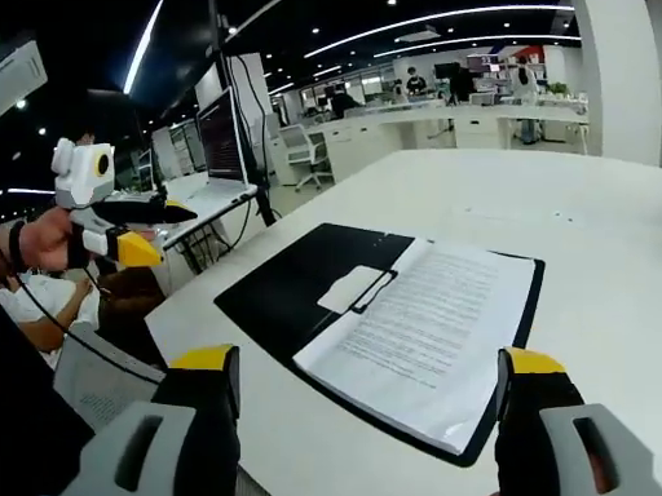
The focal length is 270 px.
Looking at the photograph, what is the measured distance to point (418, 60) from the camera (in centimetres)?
480.7

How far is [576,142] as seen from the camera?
2887 mm

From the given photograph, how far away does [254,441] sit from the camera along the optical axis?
0.231 metres

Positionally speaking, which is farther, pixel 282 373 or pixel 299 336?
pixel 299 336

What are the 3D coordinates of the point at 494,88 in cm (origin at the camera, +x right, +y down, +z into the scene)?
(277.2, -278.5, 353.0)

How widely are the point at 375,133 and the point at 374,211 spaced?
86.78 inches

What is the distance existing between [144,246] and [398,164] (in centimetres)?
91.8

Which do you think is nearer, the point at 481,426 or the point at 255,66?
the point at 481,426

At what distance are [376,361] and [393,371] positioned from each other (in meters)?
0.024

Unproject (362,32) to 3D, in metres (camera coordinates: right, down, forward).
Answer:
(0.491, -4.256, 4.172)

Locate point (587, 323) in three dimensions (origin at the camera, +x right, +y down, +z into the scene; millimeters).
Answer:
(300, 98, 209)

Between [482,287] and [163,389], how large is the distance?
35.9 centimetres

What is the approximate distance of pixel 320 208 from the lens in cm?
76.0

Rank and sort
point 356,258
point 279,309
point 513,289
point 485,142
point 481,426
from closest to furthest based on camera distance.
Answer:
point 481,426 < point 513,289 < point 279,309 < point 356,258 < point 485,142

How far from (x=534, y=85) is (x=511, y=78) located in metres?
0.434

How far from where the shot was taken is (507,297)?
0.293 meters

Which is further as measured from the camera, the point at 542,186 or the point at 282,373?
the point at 542,186

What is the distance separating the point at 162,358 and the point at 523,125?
15.962ft

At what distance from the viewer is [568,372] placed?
0.179 metres

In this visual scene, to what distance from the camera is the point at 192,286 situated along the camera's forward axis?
564mm

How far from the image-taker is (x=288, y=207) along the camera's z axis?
123.40 inches

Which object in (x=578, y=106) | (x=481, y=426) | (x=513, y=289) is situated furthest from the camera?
(x=578, y=106)

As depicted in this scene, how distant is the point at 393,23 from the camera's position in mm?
3805
